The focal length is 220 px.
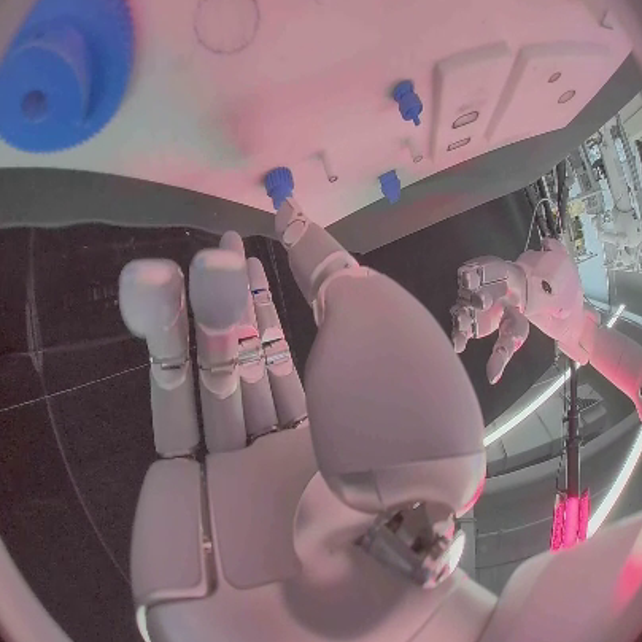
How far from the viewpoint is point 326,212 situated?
0.251m

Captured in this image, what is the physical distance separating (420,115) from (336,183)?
0.308 ft

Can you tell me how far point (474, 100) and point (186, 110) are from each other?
177 mm

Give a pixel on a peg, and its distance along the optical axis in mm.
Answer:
[278, 181], 135 mm

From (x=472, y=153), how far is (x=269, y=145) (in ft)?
0.754

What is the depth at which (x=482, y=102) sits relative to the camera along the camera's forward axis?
9.6 cm

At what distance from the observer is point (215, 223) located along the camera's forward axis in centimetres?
18.0

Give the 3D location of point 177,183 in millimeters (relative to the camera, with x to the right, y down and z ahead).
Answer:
(-92, -69, 106)

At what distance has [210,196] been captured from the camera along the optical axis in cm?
13.6

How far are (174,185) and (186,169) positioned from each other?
0.016 metres

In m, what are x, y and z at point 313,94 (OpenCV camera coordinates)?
(-0.003, -0.093, 0.085)

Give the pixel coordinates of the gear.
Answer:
[56, 54]

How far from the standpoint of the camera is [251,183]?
0.469 ft

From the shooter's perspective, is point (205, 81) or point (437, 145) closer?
point (205, 81)

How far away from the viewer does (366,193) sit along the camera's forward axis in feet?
0.761

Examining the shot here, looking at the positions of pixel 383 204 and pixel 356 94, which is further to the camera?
pixel 383 204

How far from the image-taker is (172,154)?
0.275 feet

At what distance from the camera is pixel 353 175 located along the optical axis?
0.183m

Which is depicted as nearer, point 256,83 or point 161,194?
point 256,83
